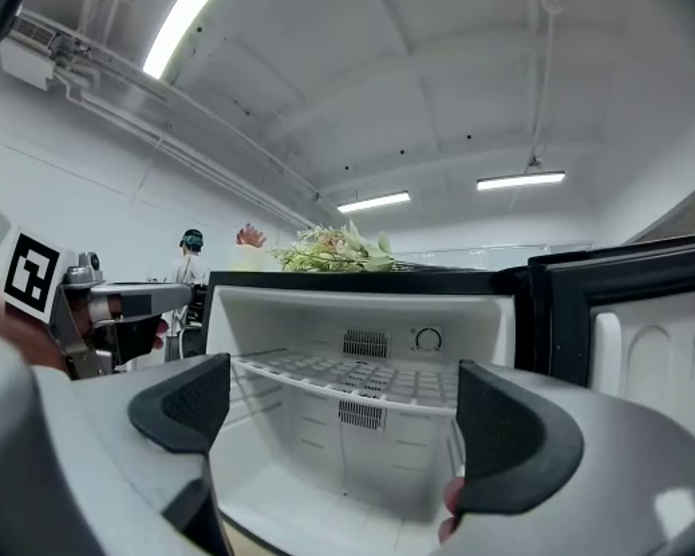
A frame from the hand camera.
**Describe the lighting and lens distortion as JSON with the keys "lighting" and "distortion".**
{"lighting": "bright indoor light from ceiling fixtures", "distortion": "strong fisheye curvature"}

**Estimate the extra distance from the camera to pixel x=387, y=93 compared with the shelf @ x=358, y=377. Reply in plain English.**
Relative to the shelf @ x=358, y=377, pixel x=387, y=93 is further back by 179 centimeters.

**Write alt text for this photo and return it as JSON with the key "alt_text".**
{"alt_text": "Wide-angle view between two gripper jaws of an open, empty fridge with a wire shelf and flowers lying on top."}

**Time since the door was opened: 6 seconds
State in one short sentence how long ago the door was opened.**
The door was opened 6 seconds ago.

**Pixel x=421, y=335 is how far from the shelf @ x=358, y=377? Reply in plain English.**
As the crow flies, the shelf @ x=358, y=377 to pixel x=421, y=335 is 15 centimeters.

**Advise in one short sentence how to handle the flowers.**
Grip them lightly by the stems so the petals and leaves aren't crushed.

